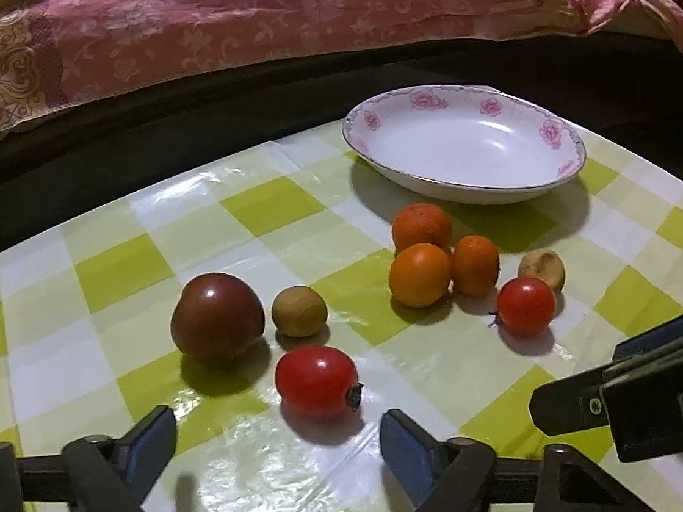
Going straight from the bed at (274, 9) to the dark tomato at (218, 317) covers 286mm.
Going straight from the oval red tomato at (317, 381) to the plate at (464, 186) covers 147mm.
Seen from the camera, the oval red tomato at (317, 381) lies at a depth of 170mm.
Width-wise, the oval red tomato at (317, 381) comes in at 32mm.
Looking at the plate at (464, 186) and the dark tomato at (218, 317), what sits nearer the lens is the dark tomato.
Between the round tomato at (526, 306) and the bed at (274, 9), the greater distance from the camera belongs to the bed.
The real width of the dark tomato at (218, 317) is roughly 40mm.
